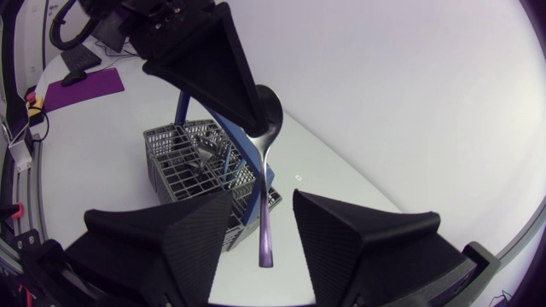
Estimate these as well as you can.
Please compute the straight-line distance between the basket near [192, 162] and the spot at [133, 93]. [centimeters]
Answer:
48.4 centimeters
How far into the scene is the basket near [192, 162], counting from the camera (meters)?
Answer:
0.278 meters
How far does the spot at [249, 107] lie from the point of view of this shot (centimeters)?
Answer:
12.3 centimeters
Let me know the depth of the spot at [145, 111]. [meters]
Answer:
0.502 meters
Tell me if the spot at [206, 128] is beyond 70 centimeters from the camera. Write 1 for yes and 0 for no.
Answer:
0
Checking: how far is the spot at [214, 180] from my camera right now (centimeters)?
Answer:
27.4 centimeters
